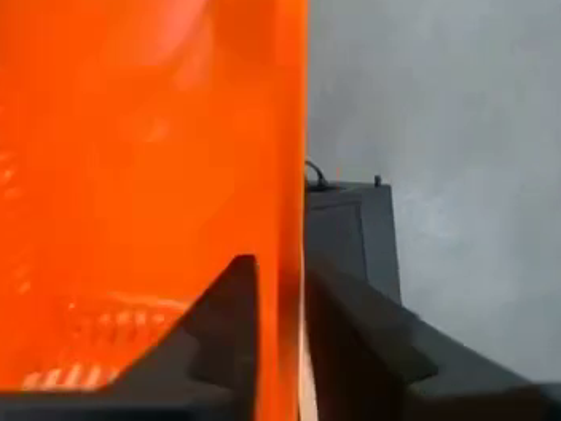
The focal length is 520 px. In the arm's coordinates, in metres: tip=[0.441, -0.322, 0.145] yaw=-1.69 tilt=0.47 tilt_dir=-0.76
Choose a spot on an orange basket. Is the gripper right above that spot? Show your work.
Orange basket: pixel (48, 58)
Spot straight below the gripper: (184, 250)
Gap right in the picture ~ -0.053 m
Gap up in the picture ~ 0.073 m
Picture right, in the arm's axes = (cos(yaw), sin(yaw)) = (cos(-1.69), sin(-1.69)) = (-0.119, -0.993)
Picture up, in the arm's axes = (-sin(yaw), cos(yaw)) = (0.993, -0.119)
Move = gap right * picture right + gap up * picture up = -0.053 * (-0.119, -0.993) + 0.073 * (0.993, -0.119) = (0.079, 0.044) m
Target = tip + move = (0.441, -0.322) + (0.079, 0.044) = (0.520, -0.278) m
Distance to move = sqrt(0.079**2 + 0.044**2) = 0.090 m
Lined up (within 0.02 m)? 0.090 >= 0.02, so no
